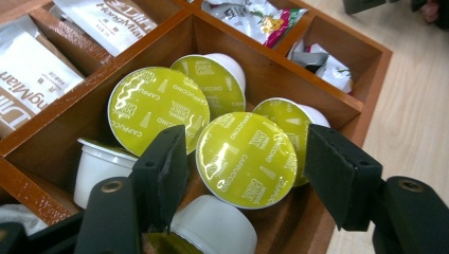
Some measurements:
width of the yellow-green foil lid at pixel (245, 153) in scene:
2.0 in
